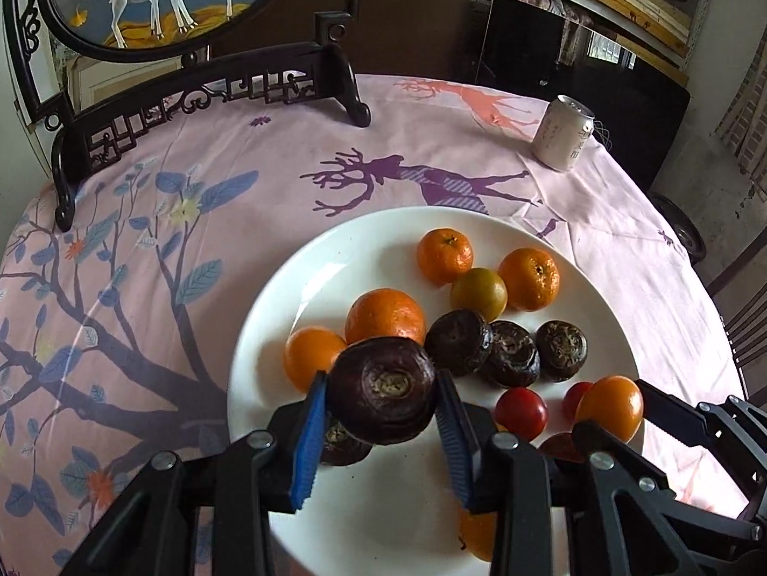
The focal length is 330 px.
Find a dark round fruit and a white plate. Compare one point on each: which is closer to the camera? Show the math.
Dark round fruit: pixel (379, 380), depth ≈ 11.0 cm
White plate: pixel (373, 531), depth ≈ 13.5 cm
Compare the depths: 11.0 < 13.5
Closer to the camera: dark round fruit
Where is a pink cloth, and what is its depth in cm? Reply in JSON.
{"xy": [230, 188], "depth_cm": 26.5}
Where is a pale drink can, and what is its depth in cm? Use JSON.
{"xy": [564, 130], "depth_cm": 31.4}
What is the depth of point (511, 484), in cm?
6.1
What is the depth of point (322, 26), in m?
0.289
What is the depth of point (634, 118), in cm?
100.8
